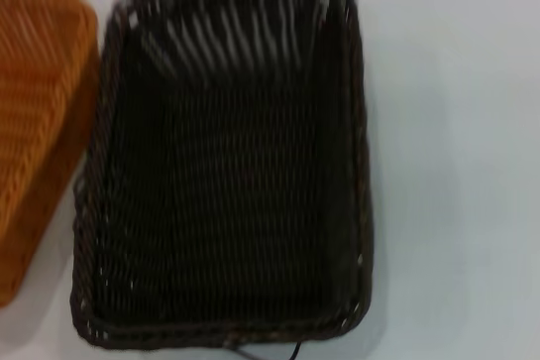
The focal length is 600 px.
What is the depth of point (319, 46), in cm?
50.7
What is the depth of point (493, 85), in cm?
51.5
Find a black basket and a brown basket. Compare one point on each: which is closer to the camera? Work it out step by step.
Black basket: at (223, 222), depth ≈ 49.4 cm
Brown basket: at (50, 54), depth ≈ 56.5 cm
Depths: 49.4 < 56.5
Closer: black basket
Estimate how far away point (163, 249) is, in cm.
48.4
